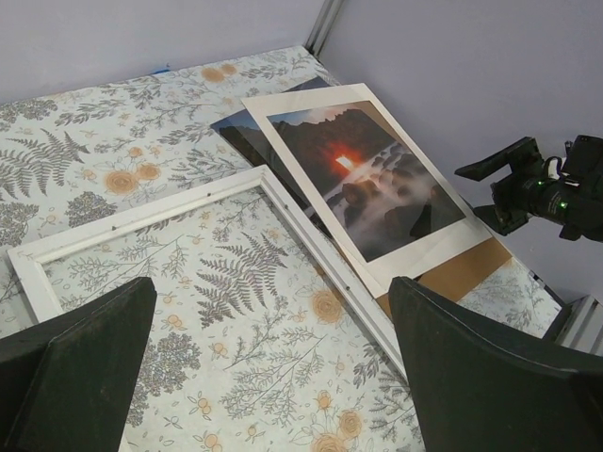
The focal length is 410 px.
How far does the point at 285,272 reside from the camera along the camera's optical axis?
0.534 meters

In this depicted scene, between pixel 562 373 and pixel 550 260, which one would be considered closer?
pixel 562 373

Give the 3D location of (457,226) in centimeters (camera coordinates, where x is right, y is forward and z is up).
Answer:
(26.7, 71.2, -0.1)

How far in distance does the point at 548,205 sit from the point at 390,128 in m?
0.331

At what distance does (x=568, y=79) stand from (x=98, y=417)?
75.3 centimetres

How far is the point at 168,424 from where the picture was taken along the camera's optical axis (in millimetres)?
387

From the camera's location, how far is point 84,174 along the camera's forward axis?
0.504 meters

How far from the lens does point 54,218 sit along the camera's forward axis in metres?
0.458

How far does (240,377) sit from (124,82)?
1.575 ft

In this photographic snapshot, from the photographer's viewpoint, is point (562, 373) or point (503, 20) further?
point (503, 20)

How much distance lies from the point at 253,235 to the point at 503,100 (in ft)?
1.616

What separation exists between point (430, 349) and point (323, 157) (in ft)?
1.946

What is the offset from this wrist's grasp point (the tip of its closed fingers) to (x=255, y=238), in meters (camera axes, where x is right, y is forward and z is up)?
(-0.052, 0.398, 0.003)

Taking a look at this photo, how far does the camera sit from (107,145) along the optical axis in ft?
1.778

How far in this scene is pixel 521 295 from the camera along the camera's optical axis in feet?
2.220

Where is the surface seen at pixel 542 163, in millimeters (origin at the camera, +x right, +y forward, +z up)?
(365, 633, 95)

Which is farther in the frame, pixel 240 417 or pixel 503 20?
pixel 503 20

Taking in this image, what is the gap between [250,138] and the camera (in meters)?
0.649

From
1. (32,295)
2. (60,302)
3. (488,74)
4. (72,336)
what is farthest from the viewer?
(488,74)

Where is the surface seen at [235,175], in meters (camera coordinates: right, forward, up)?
(-0.094, 0.565, 0.071)

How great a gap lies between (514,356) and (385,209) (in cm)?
60.3

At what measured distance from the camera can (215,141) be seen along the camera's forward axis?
61.9 cm

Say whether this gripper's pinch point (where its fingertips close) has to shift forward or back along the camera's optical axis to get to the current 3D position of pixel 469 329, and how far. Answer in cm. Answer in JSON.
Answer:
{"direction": "back", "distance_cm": 5.5}

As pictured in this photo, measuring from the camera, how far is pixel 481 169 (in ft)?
2.154

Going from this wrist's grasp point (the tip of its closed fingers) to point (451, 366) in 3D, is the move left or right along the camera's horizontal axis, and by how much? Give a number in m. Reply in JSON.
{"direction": "right", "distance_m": 0.046}

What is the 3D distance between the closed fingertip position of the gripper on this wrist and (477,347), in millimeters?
78

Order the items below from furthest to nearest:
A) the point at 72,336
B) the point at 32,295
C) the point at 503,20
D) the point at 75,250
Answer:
the point at 503,20 > the point at 75,250 > the point at 32,295 > the point at 72,336
